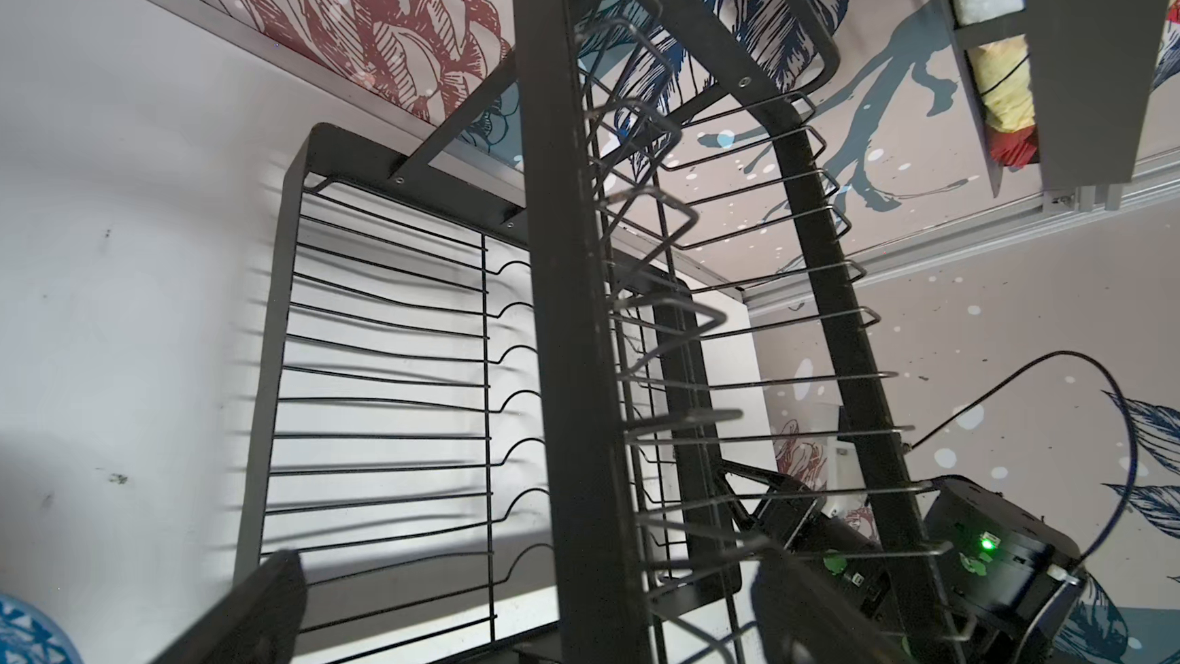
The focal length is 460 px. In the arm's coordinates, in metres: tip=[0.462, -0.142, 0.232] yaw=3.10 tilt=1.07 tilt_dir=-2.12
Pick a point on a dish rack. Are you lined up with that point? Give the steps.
Dish rack: pixel (638, 643)
Going straight down, the gripper lands at: (243, 543)
Offset right in the picture ≈ 0.022 m
Offset up in the picture ≈ -0.012 m
Picture right, in the arm's axes = (cos(yaw), sin(yaw)) = (cos(3.10), sin(3.10)) = (-0.999, 0.042)
Picture up, in the arm's axes = (-sin(yaw), cos(yaw)) = (-0.042, -0.999)
Move = offset right * picture right + offset up * picture up = 0.022 * (-0.999, 0.042) + (-0.012) * (-0.042, -0.999) = (-0.021, 0.013) m
Target = tip + move = (0.462, -0.142) + (-0.021, 0.013) = (0.441, -0.129) m
Distance to move = sqrt((-0.021)^2 + 0.013^2) = 0.025 m
Lined up (within 0.02 m)? 0.025 >= 0.02, so no
